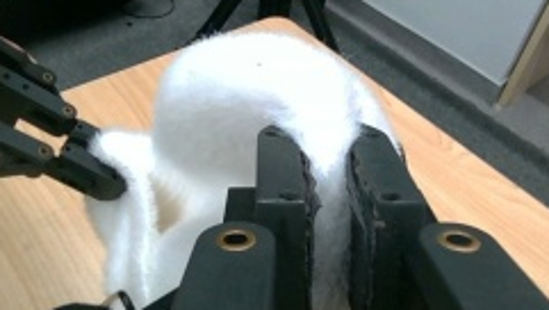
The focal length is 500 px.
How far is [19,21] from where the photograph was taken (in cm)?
149.2

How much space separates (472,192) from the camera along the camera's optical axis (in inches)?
18.82

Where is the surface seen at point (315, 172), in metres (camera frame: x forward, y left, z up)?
(0.097, -0.008, -0.003)

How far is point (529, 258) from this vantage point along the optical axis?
0.432m

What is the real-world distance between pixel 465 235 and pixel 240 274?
33 mm

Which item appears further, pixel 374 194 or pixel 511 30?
pixel 511 30

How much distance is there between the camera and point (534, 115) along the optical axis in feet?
4.869

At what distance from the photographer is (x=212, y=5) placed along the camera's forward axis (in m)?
1.820

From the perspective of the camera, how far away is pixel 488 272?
6.3cm

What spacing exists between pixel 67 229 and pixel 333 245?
0.373 m

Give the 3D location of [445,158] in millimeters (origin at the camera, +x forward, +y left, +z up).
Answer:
(507, -175, -3)

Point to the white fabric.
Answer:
(249, 103)

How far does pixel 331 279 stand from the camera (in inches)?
3.71

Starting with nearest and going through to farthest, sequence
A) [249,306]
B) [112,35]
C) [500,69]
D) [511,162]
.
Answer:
[249,306] < [511,162] < [500,69] < [112,35]

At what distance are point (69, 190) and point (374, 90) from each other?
345 mm

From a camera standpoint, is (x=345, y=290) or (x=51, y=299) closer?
(x=345, y=290)

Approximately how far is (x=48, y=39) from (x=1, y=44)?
1.499 m

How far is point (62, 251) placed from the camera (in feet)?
1.316
